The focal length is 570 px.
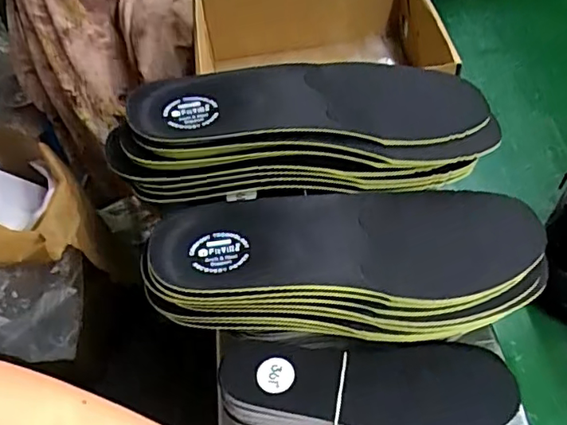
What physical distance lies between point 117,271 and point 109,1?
508 millimetres

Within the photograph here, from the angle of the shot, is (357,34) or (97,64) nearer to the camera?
(357,34)

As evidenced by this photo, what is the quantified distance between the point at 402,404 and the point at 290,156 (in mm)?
201

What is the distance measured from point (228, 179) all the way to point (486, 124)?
222 mm

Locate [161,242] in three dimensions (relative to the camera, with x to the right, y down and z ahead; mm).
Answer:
(-86, 21, 409)

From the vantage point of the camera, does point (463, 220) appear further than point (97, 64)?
No

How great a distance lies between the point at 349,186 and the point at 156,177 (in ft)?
0.52

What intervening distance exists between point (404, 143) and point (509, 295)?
0.467ft

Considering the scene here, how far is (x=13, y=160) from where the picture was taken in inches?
44.67

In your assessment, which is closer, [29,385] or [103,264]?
[29,385]

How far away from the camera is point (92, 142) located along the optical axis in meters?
1.13

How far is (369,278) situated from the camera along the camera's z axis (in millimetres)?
398

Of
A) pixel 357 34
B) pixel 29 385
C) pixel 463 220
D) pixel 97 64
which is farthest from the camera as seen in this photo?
pixel 97 64

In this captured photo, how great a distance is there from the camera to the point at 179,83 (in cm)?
45.6

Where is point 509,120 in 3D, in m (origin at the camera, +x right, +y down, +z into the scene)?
(0.274, -0.112, 0.686)

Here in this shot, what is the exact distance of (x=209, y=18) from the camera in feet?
2.21

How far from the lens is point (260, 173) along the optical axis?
468 millimetres

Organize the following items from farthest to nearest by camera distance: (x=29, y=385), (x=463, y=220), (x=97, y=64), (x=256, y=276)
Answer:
(x=97, y=64), (x=463, y=220), (x=256, y=276), (x=29, y=385)

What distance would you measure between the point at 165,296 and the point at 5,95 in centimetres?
103.7

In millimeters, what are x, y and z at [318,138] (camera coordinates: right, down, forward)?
(27, -57, 439)

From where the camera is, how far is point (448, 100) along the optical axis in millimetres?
565

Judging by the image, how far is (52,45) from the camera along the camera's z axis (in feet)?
3.35

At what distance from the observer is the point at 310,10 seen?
27.31 inches
